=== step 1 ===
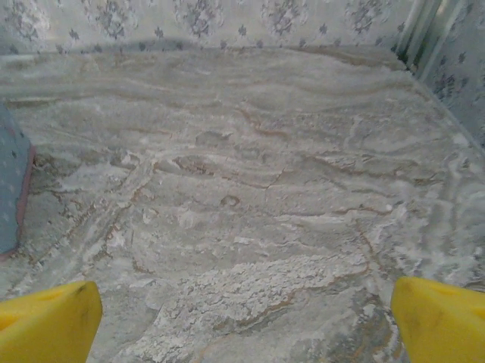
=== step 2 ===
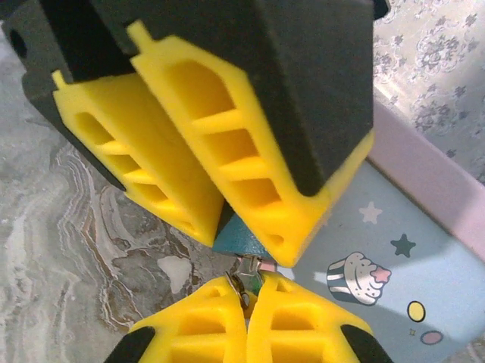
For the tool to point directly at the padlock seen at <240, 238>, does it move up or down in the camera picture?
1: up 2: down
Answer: 1
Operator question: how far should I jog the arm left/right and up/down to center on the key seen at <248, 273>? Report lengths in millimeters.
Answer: 0 mm right and 7 mm up
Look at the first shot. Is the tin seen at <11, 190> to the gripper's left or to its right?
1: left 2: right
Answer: 1
